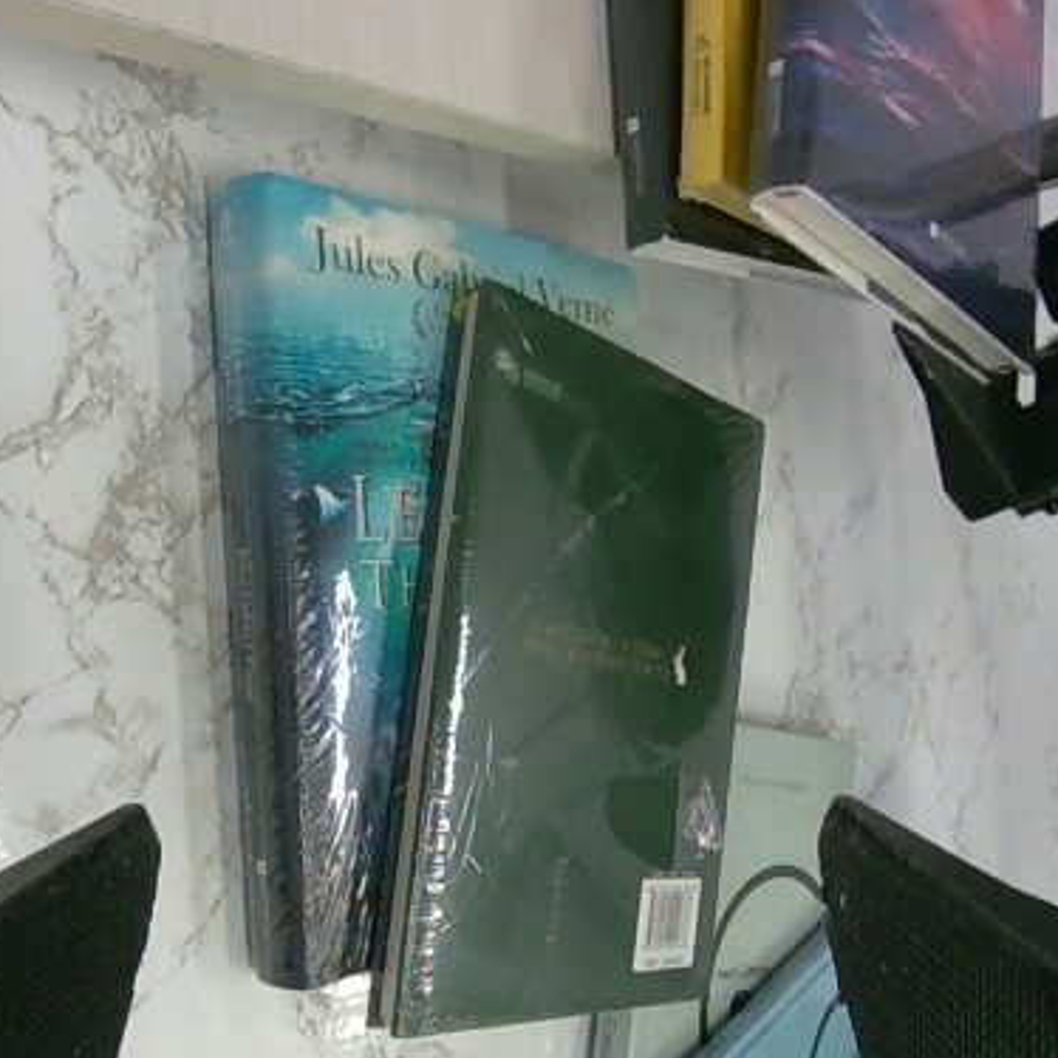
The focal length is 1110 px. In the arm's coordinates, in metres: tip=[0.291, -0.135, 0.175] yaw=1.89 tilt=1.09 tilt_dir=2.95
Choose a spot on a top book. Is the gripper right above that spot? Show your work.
Top book: pixel (895, 165)
Going straight down, the gripper lands at: (24, 762)
Error right in the image ≈ 0.197 m
Error up in the image ≈ 0.165 m
Image right, in the arm's axes = (cos(yaw), sin(yaw)) = (cos(1.89), sin(1.89)) = (-0.314, 0.949)
Image up, in the arm's axes = (-sin(yaw), cos(yaw)) = (-0.949, -0.314)
Move = error right × image right + error up × image up = 0.197 × (-0.314, 0.949) + 0.165 × (-0.949, -0.314) = (-0.218, 0.135) m
Target = tip + move = (0.291, -0.135) + (-0.218, 0.135) = (0.073, 0.000) m
Distance to move = √((-0.218)² + 0.135²) = 0.256 m
Lined up (within 0.02 m)? 0.256 ≥ 0.02, so no
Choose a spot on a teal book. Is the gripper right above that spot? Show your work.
Teal book: pixel (338, 284)
Going straight down, the gripper lands at: (24, 762)
Error right in the image ≈ 0.072 m
Error up in the image ≈ 0.126 m
Image right, in the arm's axes = (cos(yaw), sin(yaw)) = (cos(1.89), sin(1.89)) = (-0.314, 0.949)
Image up, in the arm's axes = (-sin(yaw), cos(yaw)) = (-0.949, -0.314)
Move = error right × image right + error up × image up = 0.072 × (-0.314, 0.949) + 0.126 × (-0.949, -0.314) = (-0.142, 0.029) m
Target = tip + move = (0.291, -0.135) + (-0.142, 0.029) = (0.149, -0.106) m
Distance to move = √((-0.142)² + 0.029²) = 0.145 m
Lined up (within 0.02 m)? 0.145 ≥ 0.02, so no
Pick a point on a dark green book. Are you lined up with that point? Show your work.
Dark green book: pixel (570, 717)
Going straight down, the gripper lands at: (24, 762)
Error right in the image ≈ 0.152 m
Error up in the image ≈ 0.008 m
Image right, in the arm's axes = (cos(yaw), sin(yaw)) = (cos(1.89), sin(1.89)) = (-0.314, 0.949)
Image up, in the arm's axes = (-sin(yaw), cos(yaw)) = (-0.949, -0.314)
Move = error right × image right + error up × image up = 0.152 × (-0.314, 0.949) + 0.008 × (-0.949, -0.314) = (-0.055, 0.142) m
Target = tip + move = (0.291, -0.135) + (-0.055, 0.142) = (0.236, 0.007) m
Distance to move = √((-0.055)² + 0.142²) = 0.152 m
Lined up (within 0.02 m)? 0.152 ≥ 0.02, so no
